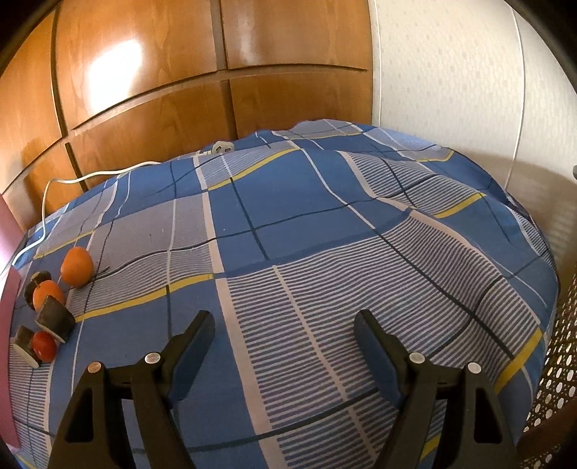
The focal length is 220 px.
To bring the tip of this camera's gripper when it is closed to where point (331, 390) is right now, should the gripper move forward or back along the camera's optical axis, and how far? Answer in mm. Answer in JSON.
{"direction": "back", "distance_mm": 42}

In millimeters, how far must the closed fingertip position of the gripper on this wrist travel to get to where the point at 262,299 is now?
17

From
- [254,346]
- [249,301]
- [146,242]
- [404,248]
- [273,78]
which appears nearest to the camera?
[254,346]

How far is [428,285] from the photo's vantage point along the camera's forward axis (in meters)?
0.128

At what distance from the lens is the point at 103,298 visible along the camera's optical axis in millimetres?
140

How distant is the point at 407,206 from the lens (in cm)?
18.4

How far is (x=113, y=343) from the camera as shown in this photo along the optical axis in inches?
4.33

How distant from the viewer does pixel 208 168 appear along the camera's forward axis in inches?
10.72

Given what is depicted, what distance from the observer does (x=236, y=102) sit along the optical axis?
39.1 cm

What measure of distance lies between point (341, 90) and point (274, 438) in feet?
2.062

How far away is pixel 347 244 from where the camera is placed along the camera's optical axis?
0.554 feet

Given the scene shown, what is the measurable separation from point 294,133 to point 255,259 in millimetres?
378

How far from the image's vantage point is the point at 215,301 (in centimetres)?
13.6

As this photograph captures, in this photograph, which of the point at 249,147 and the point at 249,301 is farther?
the point at 249,147

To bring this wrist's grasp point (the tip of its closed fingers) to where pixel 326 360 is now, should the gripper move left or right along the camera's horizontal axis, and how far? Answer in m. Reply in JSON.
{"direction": "right", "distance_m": 0.020}

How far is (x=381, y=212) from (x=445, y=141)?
362 millimetres

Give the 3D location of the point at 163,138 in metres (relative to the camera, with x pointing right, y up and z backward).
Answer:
(-0.256, 0.243, -0.378)

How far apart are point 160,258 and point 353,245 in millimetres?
162

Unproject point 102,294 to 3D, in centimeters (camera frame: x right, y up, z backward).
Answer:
(-15.8, -3.7, -14.4)

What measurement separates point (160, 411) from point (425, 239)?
7.55 inches

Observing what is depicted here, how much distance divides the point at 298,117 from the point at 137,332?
52.1 cm

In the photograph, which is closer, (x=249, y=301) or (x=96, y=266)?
(x=249, y=301)

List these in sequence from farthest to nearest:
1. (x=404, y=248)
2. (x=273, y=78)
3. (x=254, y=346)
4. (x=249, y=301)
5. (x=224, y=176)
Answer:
(x=273, y=78) → (x=224, y=176) → (x=404, y=248) → (x=249, y=301) → (x=254, y=346)

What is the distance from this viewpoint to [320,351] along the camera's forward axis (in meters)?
0.106

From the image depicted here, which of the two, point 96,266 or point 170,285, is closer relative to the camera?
point 170,285

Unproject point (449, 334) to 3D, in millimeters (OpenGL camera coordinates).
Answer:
(98, -49, -98)

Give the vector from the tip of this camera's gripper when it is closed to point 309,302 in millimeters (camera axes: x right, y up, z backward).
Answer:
(15, 6, -3)
